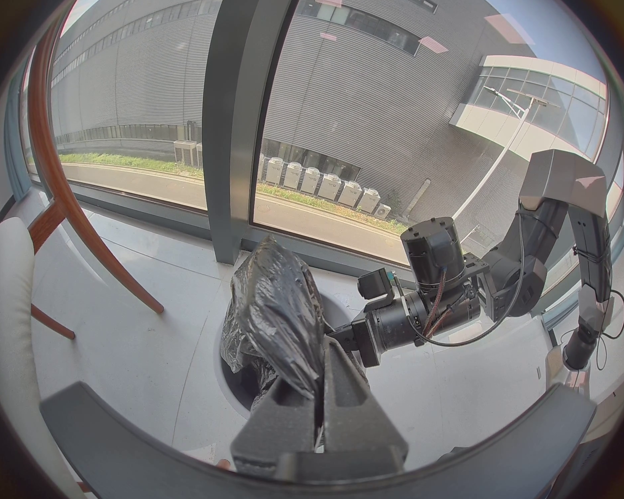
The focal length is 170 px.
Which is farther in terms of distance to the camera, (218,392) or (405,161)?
(405,161)

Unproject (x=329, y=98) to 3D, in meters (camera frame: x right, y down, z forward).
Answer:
(0.039, -0.352, 0.326)

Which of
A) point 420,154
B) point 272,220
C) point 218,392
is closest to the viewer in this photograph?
point 218,392

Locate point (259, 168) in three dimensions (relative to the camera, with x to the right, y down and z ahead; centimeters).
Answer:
(-15.2, -23.2, 46.2)

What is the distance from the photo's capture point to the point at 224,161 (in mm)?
293

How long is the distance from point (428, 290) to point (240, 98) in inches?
15.59

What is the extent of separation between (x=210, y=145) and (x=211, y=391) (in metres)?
0.53

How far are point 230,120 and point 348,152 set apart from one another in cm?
30.1

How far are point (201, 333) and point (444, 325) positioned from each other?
50.4 centimetres

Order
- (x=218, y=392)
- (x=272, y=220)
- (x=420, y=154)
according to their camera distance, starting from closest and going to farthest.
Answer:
(x=218, y=392), (x=420, y=154), (x=272, y=220)

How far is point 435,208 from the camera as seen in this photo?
520 mm

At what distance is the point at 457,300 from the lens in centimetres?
14.1

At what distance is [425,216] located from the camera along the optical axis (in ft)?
1.80

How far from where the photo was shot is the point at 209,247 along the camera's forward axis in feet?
1.80

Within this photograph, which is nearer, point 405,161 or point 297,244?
point 405,161

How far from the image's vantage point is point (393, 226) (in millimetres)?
587

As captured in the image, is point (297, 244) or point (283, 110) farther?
point (297, 244)

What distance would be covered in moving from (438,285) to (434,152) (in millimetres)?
456

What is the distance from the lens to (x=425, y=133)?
0.35 meters

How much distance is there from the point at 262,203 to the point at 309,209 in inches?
6.15

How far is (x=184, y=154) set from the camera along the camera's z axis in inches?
16.57

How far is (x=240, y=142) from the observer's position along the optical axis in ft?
1.00

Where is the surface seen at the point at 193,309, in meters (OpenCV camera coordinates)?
(-0.327, 0.164, 0.406)
